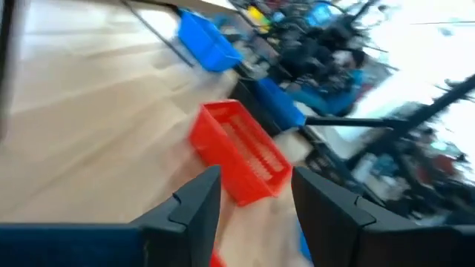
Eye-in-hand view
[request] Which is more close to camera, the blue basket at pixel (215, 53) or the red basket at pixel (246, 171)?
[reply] the red basket
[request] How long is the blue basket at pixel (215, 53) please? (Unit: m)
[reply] 0.159 meters
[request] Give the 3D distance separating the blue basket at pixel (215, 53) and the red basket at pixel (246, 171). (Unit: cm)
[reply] 34.3 centimeters
